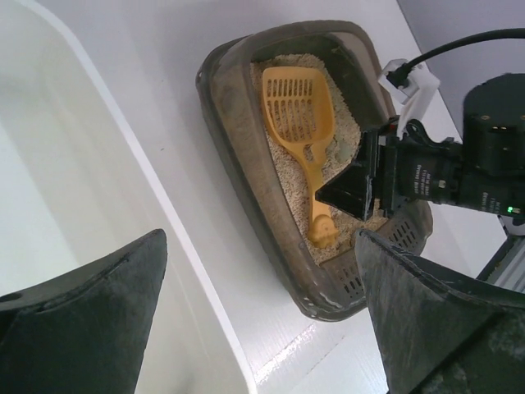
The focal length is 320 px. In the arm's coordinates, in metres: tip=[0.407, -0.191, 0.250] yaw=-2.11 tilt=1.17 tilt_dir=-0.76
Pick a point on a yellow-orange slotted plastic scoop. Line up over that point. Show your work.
Yellow-orange slotted plastic scoop: at (298, 110)
Where the gripper would land: (187, 256)
Offset right in the picture ~ 0.162 m
Offset up in the picture ~ 0.210 m
Picture right, in the arm's axes = (cos(yaw), sin(yaw)) = (cos(-2.11), sin(-2.11)) = (-0.513, -0.858)
Picture up, in the arm's axes = (-sin(yaw), cos(yaw)) = (0.858, -0.513)
Move = offset right * picture right + offset up * picture up = 0.162 * (-0.513, -0.858) + 0.210 * (0.858, -0.513) = (0.097, -0.247) m
New position = tip + move = (0.407, -0.191) + (0.097, -0.247) = (0.504, -0.438) m
Length of the move = sqrt(0.097**2 + (-0.247)**2) = 0.265 m
Lined up already (within 0.02 m)? 0.265 >= 0.02, so no
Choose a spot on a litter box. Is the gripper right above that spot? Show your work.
Litter box: at (326, 289)
Where the gripper would land: (187, 256)
Offset right in the picture ~ 0.154 m
Offset up in the picture ~ -0.032 m
Picture right, in the arm's axes = (cos(yaw), sin(yaw)) = (cos(-2.11), sin(-2.11)) = (-0.513, -0.858)
Picture up, in the arm's axes = (-sin(yaw), cos(yaw)) = (0.858, -0.513)
Move = offset right * picture right + offset up * picture up = 0.154 * (-0.513, -0.858) + (-0.032) * (0.858, -0.513) = (-0.106, -0.116) m
New position = tip + move = (0.407, -0.191) + (-0.106, -0.116) = (0.301, -0.307) m
Length of the move = sqrt((-0.106)**2 + (-0.116)**2) = 0.157 m
Lined up (within 0.02 m)? 0.157 >= 0.02, so no
